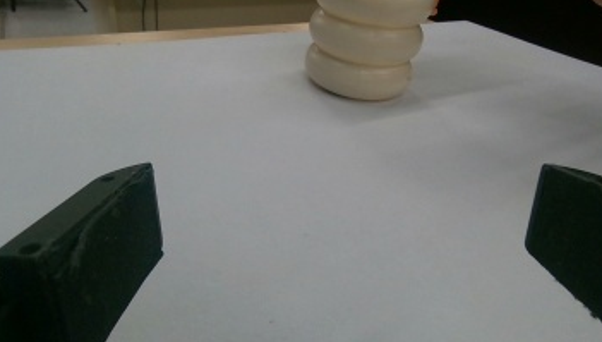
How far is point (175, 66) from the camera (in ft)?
1.174

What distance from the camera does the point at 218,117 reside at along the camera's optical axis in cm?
29.0

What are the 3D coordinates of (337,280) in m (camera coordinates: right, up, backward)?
(0.017, -0.052, -0.177)

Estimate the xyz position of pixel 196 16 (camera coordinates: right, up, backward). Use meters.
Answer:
(-0.430, 0.635, -1.529)

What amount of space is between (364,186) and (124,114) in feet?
0.603

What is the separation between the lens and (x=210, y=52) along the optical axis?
0.396 metres

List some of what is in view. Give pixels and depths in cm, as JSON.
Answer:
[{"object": "cup", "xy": [367, 36], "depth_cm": 30.4}]

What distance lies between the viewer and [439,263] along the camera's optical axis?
0.637 ft

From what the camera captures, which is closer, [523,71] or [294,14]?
[523,71]

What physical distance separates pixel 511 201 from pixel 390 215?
9.1 cm

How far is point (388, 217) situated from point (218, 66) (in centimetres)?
23.8

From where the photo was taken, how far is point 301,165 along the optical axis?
0.822ft

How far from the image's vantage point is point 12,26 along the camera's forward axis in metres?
2.394

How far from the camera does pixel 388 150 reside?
0.921 ft

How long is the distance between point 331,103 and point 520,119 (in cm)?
18.7

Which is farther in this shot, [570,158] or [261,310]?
[570,158]

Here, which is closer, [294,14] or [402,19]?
[402,19]

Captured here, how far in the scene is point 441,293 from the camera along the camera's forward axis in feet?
0.586
